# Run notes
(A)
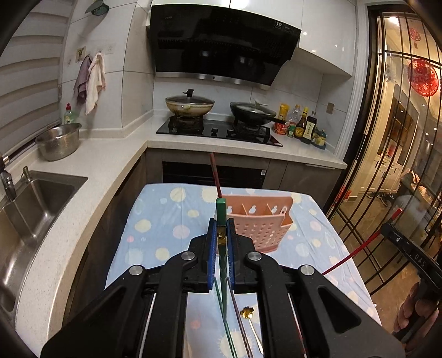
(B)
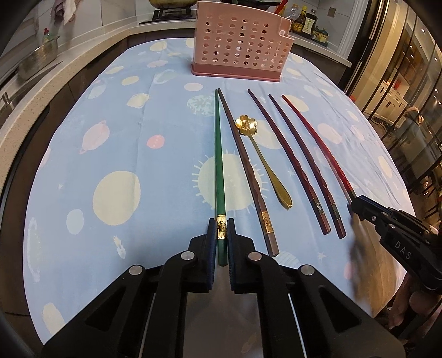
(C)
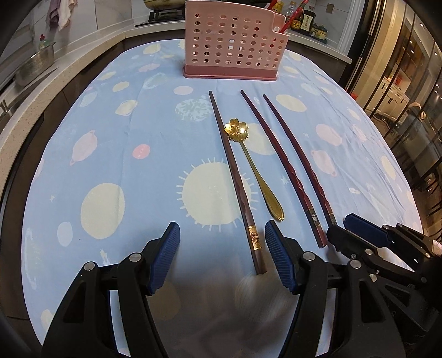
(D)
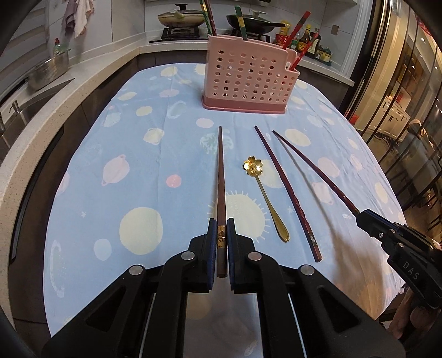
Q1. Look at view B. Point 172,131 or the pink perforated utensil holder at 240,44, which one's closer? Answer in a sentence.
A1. Point 172,131 is in front.

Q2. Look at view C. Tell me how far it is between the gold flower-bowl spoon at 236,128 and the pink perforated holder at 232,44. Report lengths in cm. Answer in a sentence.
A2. My estimate is 16.7 centimetres.

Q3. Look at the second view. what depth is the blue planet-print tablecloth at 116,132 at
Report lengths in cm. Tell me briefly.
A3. Roughly 17.1 centimetres from the viewpoint.

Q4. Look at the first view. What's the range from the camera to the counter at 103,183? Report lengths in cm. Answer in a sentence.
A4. Its depth is about 44.0 centimetres.

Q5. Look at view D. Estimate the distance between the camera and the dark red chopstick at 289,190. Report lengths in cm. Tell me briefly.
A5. Maybe 21.4 centimetres.

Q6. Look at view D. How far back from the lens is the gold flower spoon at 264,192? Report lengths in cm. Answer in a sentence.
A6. That's 21.0 centimetres.

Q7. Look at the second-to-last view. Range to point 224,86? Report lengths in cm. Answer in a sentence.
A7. It's roughly 24.6 centimetres from the lens.

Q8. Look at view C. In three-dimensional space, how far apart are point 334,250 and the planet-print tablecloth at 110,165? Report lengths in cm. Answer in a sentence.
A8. They're about 23.9 centimetres apart.

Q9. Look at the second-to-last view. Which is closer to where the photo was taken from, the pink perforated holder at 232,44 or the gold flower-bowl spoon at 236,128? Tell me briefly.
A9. Looks like the gold flower-bowl spoon.

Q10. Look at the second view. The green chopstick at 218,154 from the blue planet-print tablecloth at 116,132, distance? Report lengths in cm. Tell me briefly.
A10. About 12.7 centimetres.

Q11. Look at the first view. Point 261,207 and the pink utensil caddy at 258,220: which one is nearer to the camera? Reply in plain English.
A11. The pink utensil caddy at 258,220, by the look of it.

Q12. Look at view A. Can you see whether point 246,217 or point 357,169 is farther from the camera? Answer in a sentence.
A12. Point 357,169 is the more distant one.

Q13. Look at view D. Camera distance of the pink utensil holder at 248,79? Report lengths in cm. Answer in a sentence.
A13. Its depth is about 26.8 centimetres.

